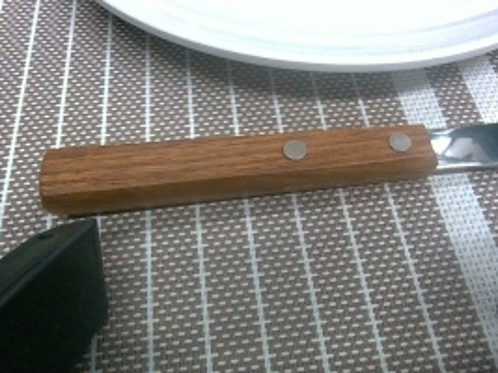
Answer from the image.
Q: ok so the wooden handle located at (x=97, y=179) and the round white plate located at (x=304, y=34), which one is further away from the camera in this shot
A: the round white plate
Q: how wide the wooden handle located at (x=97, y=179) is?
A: 15 millimeters
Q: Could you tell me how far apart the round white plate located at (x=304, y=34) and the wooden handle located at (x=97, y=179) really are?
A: 73 millimeters
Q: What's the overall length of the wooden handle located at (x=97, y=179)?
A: 95 millimeters
